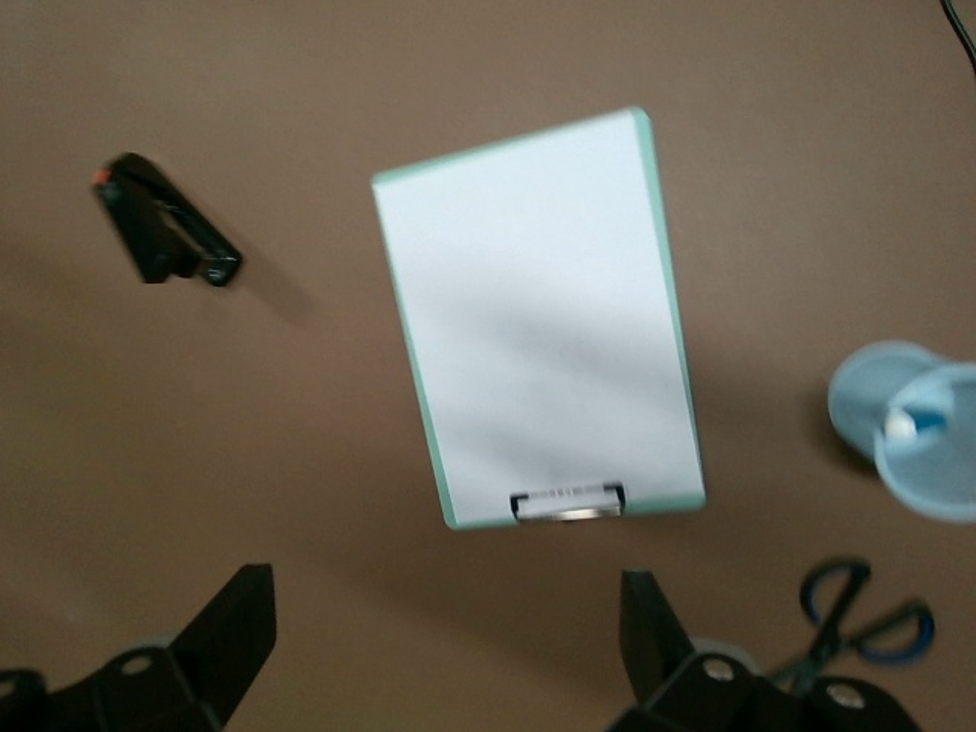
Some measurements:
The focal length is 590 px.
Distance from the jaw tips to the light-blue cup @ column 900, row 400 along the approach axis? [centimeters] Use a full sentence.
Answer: The approach depth from the fingertips to the light-blue cup @ column 900, row 400 is about 17.6cm.
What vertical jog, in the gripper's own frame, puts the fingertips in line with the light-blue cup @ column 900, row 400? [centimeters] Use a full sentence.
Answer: The TCP, moving up or down in gripper coordinates to center on the light-blue cup @ column 900, row 400, needs to go 2.1cm up.
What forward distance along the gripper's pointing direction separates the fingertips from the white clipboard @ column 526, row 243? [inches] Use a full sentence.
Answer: Only counting the approach direction, the white clipboard @ column 526, row 243 is forward of the fingertip plane by 12.5in.
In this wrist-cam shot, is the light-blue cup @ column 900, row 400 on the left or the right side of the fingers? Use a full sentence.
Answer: Relative to the end effector, the light-blue cup @ column 900, row 400 falls on the right.
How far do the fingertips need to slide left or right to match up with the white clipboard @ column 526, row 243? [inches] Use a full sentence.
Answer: The sideways correction needed to align the end effector with the white clipboard @ column 526, row 243 is 1.6in to the right.
